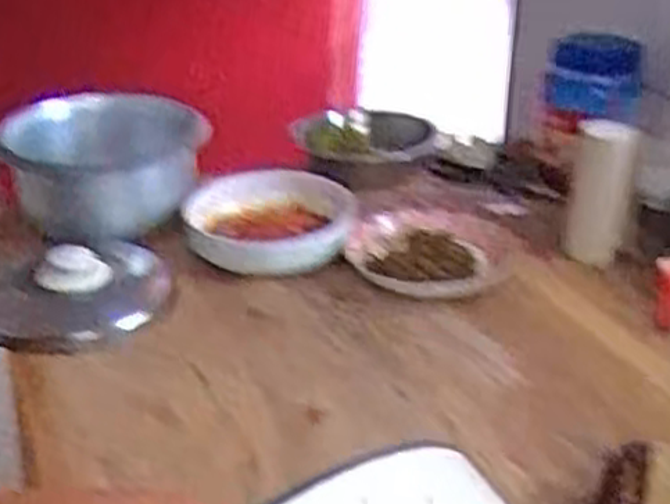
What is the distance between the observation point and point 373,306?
1.045 meters

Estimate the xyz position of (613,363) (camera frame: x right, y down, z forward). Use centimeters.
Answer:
(28.8, 11.5, 101.2)

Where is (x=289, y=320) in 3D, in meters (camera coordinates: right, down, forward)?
(-0.048, 0.071, 1.031)

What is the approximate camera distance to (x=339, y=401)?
36.52 inches

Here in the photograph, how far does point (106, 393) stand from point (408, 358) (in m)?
0.294

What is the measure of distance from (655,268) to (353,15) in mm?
1066

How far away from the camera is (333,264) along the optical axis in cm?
111.9

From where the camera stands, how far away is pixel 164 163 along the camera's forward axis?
1.203 m

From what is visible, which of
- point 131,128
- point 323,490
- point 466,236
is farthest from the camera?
point 131,128

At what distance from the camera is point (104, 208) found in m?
1.203

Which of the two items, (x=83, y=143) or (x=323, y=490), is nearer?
(x=323, y=490)

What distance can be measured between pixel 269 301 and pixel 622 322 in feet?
1.258

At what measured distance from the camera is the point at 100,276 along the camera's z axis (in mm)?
1080

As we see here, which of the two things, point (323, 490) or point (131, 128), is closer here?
point (323, 490)

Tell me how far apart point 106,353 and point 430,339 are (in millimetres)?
329

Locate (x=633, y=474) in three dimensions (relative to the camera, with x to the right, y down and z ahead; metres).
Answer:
(0.223, 0.166, 0.734)

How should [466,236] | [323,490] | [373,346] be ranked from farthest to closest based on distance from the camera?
[466,236] → [373,346] → [323,490]

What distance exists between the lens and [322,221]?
1.259 m

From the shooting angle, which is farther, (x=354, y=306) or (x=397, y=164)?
(x=397, y=164)

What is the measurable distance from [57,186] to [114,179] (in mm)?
87

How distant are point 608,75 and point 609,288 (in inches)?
15.79

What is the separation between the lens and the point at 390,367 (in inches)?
38.14

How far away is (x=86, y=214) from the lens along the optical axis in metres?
1.218
